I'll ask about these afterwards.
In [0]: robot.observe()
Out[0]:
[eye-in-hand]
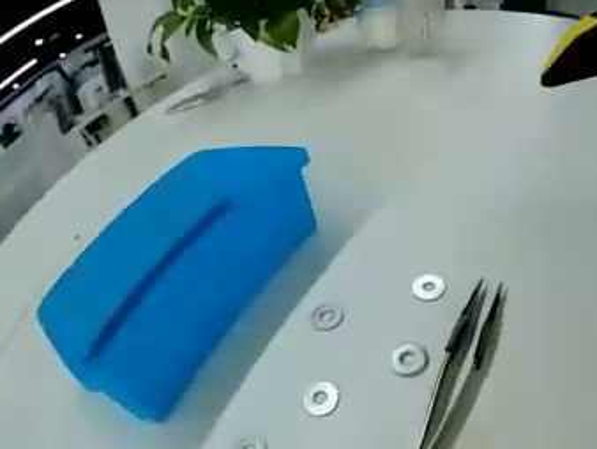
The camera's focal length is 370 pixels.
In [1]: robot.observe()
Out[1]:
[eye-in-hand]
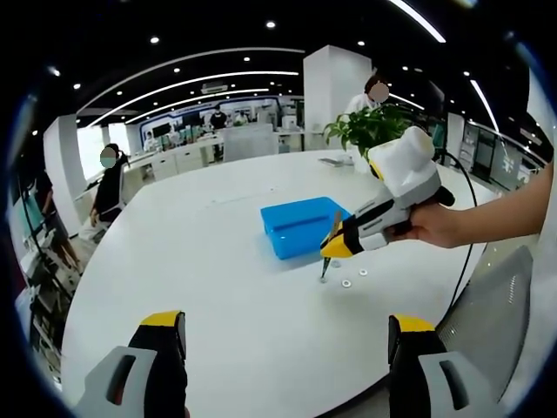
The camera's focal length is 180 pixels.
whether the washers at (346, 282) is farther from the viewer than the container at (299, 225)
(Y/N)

N

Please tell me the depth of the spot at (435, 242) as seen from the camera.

178 millimetres

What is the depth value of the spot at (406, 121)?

568 millimetres

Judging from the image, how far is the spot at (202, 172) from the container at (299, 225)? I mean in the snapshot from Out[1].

744 millimetres

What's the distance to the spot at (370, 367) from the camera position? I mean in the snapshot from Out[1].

161 millimetres

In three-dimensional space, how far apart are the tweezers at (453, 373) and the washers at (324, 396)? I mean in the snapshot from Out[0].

57 millimetres

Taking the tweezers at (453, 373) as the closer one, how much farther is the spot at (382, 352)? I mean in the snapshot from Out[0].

21 millimetres

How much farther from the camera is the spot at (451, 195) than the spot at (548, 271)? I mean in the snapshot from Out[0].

73 millimetres

